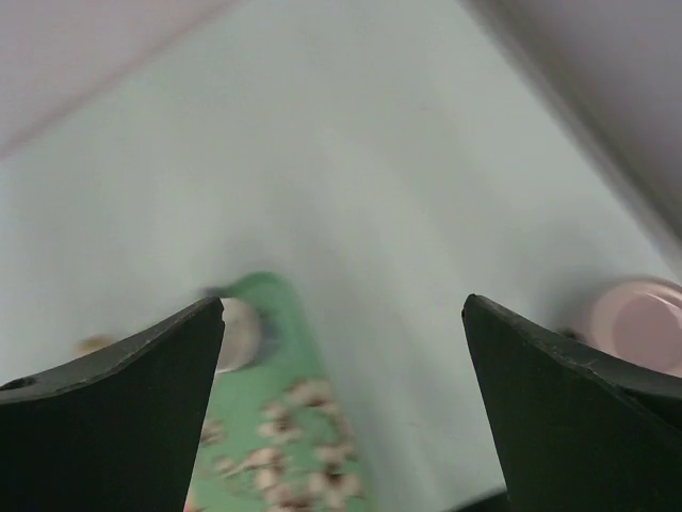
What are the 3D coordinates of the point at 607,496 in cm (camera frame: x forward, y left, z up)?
(7.3, -4.6, -4.2)

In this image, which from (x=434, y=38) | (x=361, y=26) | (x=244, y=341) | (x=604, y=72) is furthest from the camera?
(x=361, y=26)

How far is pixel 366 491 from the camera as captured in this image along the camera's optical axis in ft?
1.307

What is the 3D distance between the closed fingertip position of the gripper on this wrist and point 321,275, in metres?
0.317

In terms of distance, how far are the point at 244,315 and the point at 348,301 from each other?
0.387 ft

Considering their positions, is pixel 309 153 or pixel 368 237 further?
pixel 309 153

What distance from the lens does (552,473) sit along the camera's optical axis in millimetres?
87

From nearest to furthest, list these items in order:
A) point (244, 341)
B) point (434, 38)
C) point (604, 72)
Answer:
point (244, 341) → point (604, 72) → point (434, 38)

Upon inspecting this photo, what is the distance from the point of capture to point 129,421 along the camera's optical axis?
86 mm

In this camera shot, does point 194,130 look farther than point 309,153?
Yes

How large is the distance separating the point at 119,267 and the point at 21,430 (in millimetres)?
547

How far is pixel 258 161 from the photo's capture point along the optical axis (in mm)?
524

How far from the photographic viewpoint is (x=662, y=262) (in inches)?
14.91

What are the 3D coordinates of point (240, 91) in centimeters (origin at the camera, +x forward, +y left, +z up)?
(55.9, 14.2, 22.6)

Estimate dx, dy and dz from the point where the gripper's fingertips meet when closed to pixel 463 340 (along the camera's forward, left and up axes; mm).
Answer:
(260, -116, -64)

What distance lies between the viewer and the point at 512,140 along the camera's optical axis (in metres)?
0.444

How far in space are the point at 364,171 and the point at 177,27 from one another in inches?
15.29

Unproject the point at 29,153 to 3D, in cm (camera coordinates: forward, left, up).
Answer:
(64.4, 49.5, 16.5)

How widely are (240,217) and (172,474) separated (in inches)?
16.84

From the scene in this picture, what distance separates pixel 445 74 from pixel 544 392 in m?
0.469

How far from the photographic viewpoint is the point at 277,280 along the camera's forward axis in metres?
0.474

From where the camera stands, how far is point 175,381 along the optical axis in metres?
0.108

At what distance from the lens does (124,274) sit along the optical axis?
1.768ft

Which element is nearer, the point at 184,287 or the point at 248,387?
the point at 248,387

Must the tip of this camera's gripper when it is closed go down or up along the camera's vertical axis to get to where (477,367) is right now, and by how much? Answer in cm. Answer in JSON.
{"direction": "down", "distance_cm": 1.8}

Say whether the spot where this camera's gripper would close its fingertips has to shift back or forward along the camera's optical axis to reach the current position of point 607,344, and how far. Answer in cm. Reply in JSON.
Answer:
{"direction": "forward", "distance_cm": 15.0}

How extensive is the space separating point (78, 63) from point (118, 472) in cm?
70.9
